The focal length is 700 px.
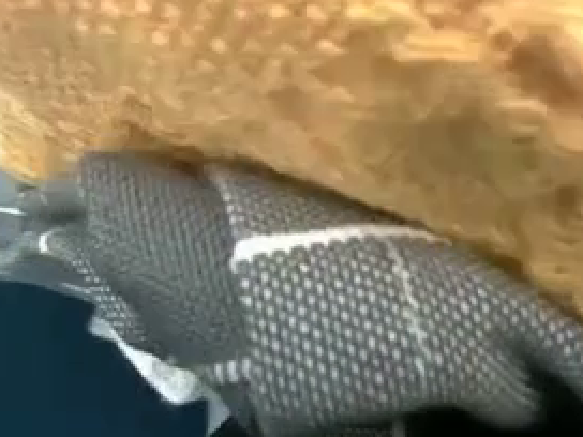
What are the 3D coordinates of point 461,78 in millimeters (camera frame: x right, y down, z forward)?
(16, -13, 65)

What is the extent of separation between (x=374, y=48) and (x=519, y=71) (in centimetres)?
1.4

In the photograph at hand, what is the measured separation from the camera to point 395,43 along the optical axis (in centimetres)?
6.6

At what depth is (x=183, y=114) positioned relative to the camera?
75mm

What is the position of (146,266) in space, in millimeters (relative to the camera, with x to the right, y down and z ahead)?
(-15, 5, 73)

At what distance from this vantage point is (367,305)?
69 mm

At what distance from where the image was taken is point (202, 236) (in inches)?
2.86

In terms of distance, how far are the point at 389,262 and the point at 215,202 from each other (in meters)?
0.02

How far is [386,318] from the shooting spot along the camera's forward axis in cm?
6.9

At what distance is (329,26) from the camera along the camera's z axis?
67mm

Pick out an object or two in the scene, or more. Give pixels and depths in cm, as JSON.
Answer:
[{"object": "orange knitted towel", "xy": [401, 65], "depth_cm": 6.7}, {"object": "grey white-lined cloth", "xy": [316, 311], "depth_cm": 6.9}]

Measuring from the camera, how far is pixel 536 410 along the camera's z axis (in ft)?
0.23

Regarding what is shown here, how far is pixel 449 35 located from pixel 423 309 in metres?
0.03

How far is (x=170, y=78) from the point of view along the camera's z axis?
7.3cm
